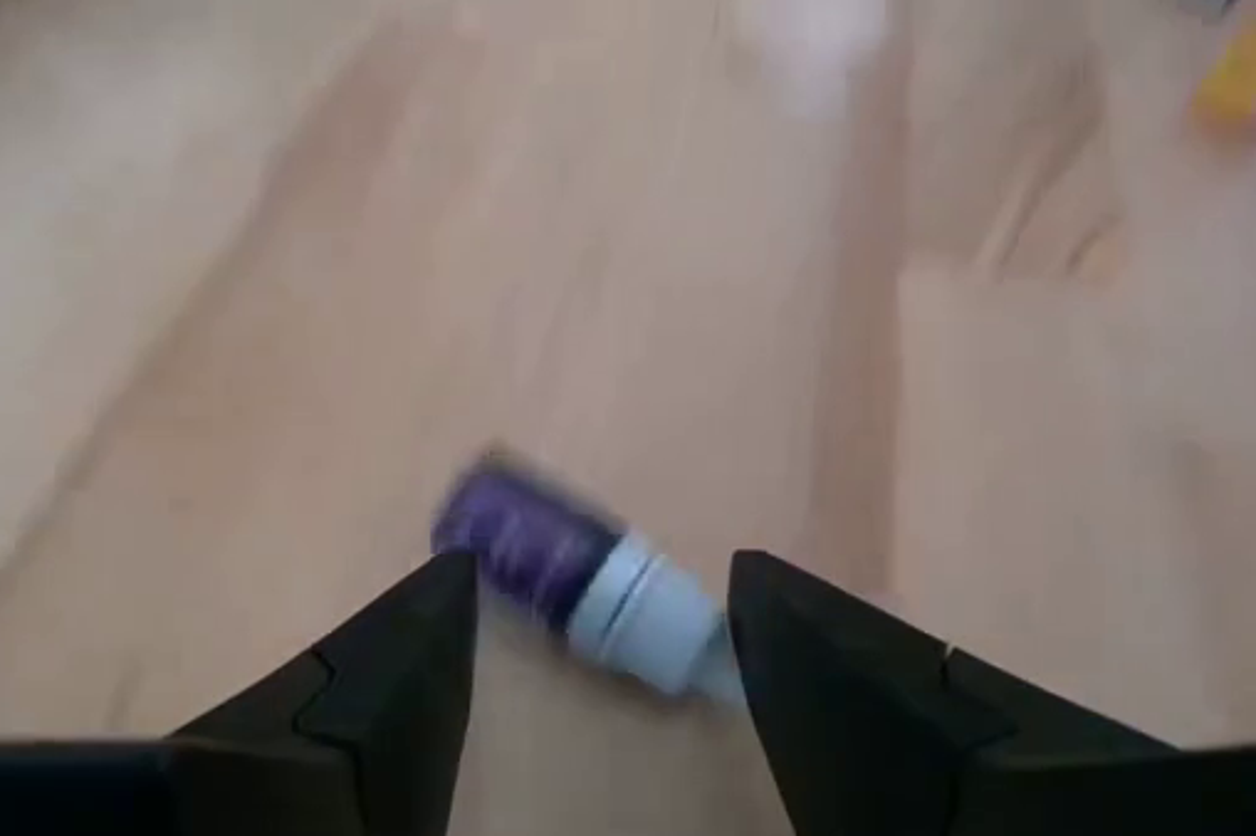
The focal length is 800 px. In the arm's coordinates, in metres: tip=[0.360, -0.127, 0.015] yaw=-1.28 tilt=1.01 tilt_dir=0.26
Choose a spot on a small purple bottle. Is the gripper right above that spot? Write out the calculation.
Small purple bottle: pixel (579, 570)
Going straight down, the gripper lands at: (605, 610)
Error right in the picture ≈ -0.004 m
Error up in the picture ≈ 0.005 m
Picture right, in the arm's axes = (cos(yaw), sin(yaw)) = (cos(-1.28), sin(-1.28)) = (0.287, -0.958)
Picture up, in the arm's axes = (-sin(yaw), cos(yaw)) = (0.958, 0.287)
Move = error right · picture right + error up · picture up = -0.004 · (0.287, -0.958) + 0.005 · (0.958, 0.287) = (0.004, 0.005) m
Goal = tip + move = (0.360, -0.127) + (0.004, 0.005) = (0.364, -0.122) m
Distance to move = √(0.004² + 0.005²) = 0.006 m
Lined up (within 0.02 m)? 0.006 < 0.02, so yes
